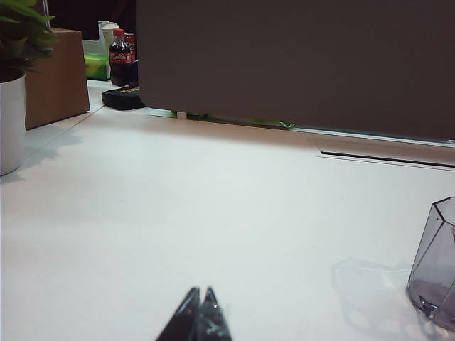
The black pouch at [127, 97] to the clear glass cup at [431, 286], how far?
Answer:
I get 75.3 centimetres.
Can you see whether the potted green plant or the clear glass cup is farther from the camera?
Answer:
Probably the potted green plant.
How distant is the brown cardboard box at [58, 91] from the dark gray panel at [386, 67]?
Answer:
Best guess: 71.4 centimetres.
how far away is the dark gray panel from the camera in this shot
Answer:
Its depth is about 72.6 centimetres.
